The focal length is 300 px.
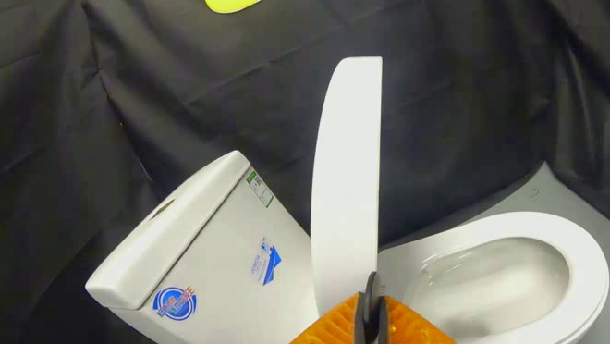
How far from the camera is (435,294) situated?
17.80 inches

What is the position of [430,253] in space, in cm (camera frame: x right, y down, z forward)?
(20.6, 16.2, 46.5)

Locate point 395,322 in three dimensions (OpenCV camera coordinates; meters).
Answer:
(0.033, 0.072, 0.107)

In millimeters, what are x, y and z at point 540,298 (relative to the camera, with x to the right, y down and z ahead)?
(346, 232, 322)

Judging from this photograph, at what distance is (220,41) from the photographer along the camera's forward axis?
0.982 m

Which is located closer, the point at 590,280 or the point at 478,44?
the point at 590,280

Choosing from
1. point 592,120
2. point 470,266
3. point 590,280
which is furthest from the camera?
point 592,120

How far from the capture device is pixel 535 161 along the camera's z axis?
103.2 centimetres

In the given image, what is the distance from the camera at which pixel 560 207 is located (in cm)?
76.8

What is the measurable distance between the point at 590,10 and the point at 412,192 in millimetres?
1021

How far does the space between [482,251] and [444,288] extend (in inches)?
4.08

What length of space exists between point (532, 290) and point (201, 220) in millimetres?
513

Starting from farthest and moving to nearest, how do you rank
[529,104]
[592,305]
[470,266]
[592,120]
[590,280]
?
[529,104]
[592,120]
[470,266]
[590,280]
[592,305]

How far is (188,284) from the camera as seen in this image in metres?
0.307

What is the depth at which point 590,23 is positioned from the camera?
19.93 inches

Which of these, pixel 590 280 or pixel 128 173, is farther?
pixel 128 173

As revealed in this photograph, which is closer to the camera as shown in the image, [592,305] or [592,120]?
[592,305]

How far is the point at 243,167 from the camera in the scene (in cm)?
51.4

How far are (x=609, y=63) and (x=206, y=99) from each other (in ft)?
4.463

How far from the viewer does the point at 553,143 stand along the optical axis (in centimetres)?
92.4

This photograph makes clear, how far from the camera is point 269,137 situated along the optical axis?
1.067 m

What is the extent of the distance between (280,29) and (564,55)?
1044mm

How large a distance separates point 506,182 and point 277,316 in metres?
1.126
